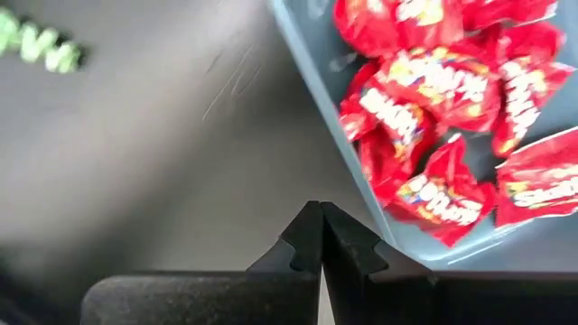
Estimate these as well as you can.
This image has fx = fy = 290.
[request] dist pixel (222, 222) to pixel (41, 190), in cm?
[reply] 11.9
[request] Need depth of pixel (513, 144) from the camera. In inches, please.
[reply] 6.3
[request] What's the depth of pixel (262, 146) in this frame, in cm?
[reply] 18.6
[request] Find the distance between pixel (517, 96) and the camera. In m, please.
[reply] 0.145
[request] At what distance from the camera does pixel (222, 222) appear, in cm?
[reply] 20.4
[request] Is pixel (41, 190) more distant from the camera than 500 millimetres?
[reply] no
